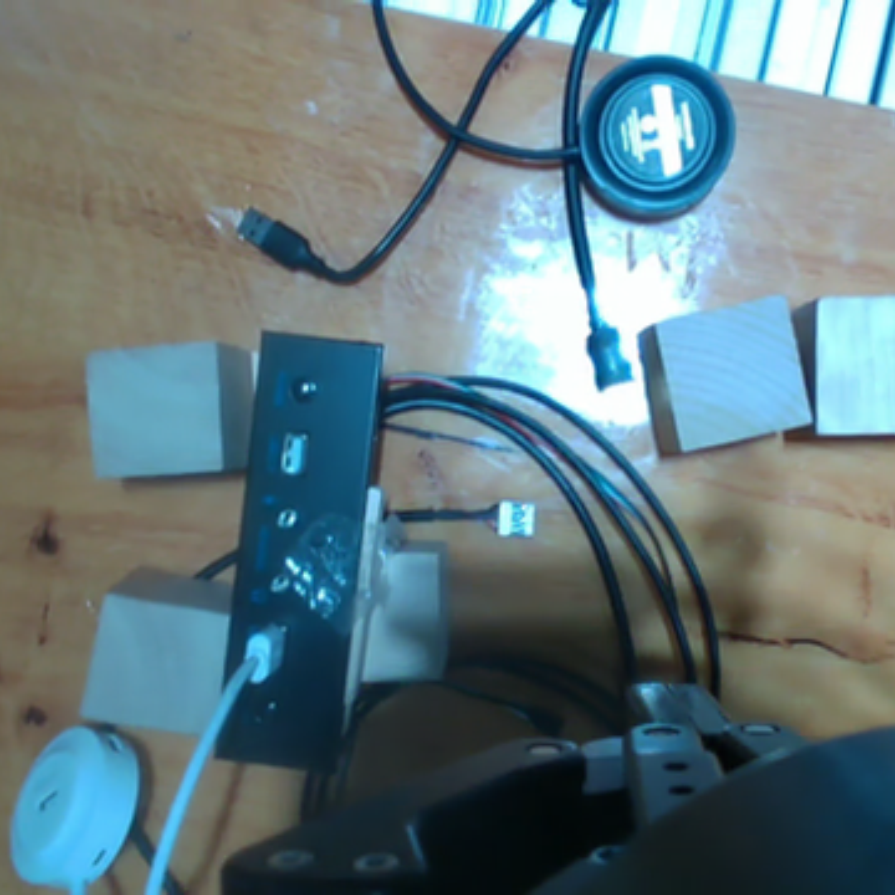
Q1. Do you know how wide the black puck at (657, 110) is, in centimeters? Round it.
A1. That'd be about 6 cm.

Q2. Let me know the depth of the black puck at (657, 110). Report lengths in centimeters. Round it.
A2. About 43 cm.

